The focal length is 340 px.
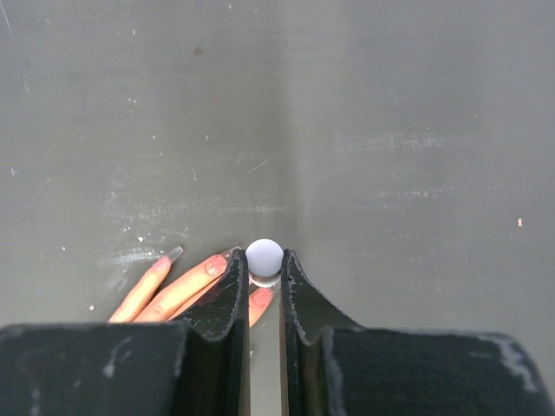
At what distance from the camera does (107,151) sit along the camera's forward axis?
206mm

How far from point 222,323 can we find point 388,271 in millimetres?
139

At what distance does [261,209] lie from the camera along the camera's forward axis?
198 millimetres

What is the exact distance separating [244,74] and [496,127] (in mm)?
136

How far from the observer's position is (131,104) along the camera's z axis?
0.655 ft

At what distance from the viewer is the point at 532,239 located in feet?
0.59

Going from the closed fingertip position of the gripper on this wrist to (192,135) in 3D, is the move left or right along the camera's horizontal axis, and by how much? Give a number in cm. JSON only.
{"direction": "left", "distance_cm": 4.5}

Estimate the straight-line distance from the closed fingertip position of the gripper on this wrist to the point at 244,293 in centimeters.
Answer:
5.2

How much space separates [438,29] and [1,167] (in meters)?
0.27

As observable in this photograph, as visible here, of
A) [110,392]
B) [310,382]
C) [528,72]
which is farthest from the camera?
[528,72]

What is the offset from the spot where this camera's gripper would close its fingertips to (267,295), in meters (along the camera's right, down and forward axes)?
(-0.002, 0.029, 0.048)

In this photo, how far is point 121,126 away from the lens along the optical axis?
0.20 metres

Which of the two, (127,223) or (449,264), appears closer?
(449,264)

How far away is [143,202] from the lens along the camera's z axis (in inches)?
8.16

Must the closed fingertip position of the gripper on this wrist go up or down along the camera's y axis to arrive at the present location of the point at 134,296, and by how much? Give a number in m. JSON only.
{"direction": "down", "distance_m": 0.032}

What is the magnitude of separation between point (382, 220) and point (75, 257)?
0.20 meters

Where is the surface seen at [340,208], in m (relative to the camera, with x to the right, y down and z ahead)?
(0.035, -0.001, 0.191)

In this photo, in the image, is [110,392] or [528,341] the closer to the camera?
[110,392]

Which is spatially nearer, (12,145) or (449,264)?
(449,264)

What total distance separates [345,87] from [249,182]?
0.07m

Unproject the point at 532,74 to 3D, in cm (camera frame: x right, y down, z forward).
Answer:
(12.8, -6.9, 16.9)

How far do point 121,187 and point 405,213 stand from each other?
0.17 m

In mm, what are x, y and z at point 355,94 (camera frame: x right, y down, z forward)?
(42, -62, 182)

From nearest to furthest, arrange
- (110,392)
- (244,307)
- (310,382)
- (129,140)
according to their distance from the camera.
(110,392) → (310,382) → (244,307) → (129,140)

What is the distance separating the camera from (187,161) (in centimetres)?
20.0

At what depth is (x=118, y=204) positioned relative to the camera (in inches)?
8.26

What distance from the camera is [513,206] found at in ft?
0.59
